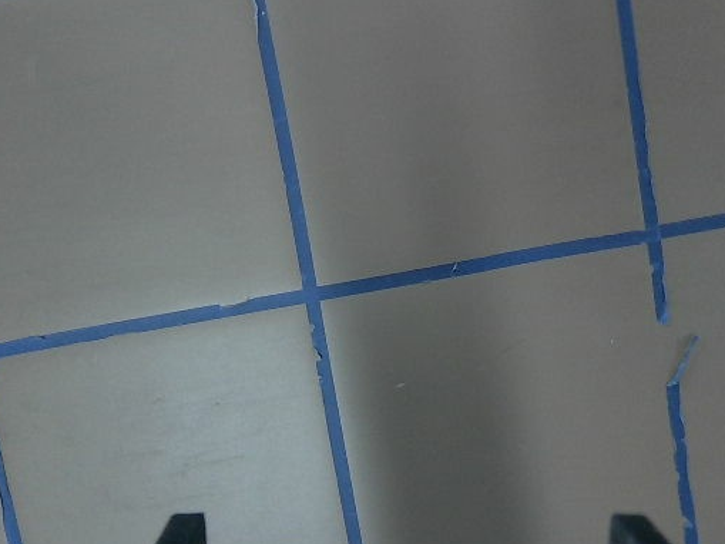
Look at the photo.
If you stretched a string from point <7, 220> straight to point <110, 10>, how long would it be, in m? Reply in plain English.
The vector from point <7, 220> to point <110, 10> has a length of 0.159 m.
Between point <432, 333> and point <349, 214>, what's the distance, in m? Reply in plain English.
Measured in 3D, the distance from point <432, 333> to point <349, 214> is 0.102 m.
How far away from the viewer does point <110, 10> sit, in m? Reply in plain English.
Measured from the camera, point <110, 10> is 0.446 m away.
Find the depth of point <349, 214>. Report lengths in m. Reply in plain English.
Looking through the camera, point <349, 214> is about 0.460 m away.
Depth estimate for point <157, 443>, please. Report lengths in m. Reply in plain English.
From where the picture was taken, point <157, 443> is about 0.466 m away.
